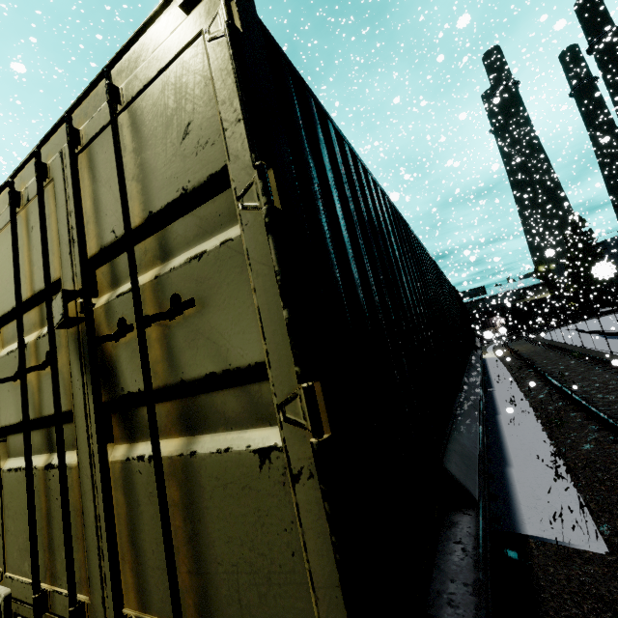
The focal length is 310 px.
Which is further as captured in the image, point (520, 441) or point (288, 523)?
point (520, 441)

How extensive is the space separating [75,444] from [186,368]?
880mm

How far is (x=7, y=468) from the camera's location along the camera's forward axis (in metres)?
1.92

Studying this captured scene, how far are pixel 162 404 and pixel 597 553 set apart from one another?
15.5 feet

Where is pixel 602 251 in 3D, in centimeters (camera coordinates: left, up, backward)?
(-5714, 1120, -6025)

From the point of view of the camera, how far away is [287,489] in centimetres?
94

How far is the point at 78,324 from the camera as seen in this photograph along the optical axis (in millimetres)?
1562

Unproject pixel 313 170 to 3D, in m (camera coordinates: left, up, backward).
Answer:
(-0.02, 0.73, -1.62)

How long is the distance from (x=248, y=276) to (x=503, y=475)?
594 cm

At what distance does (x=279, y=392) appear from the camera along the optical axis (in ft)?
3.13

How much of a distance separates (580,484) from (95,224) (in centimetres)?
663

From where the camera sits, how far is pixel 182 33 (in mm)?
1256

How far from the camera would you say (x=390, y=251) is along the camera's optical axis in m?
2.68

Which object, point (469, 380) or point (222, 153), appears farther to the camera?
point (469, 380)

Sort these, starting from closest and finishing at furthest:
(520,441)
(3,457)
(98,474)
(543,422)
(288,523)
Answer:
(288,523) < (98,474) < (3,457) < (520,441) < (543,422)

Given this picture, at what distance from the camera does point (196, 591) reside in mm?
1102

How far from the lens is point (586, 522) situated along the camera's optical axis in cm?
372

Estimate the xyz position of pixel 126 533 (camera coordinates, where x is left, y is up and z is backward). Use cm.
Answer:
(78, -95, -131)

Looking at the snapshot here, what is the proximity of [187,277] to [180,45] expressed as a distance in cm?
95

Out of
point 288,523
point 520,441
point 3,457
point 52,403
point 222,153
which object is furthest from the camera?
point 520,441

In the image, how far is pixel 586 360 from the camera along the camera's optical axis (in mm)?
13250

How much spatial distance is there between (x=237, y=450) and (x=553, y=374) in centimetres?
1489

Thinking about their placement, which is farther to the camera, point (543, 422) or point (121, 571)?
point (543, 422)
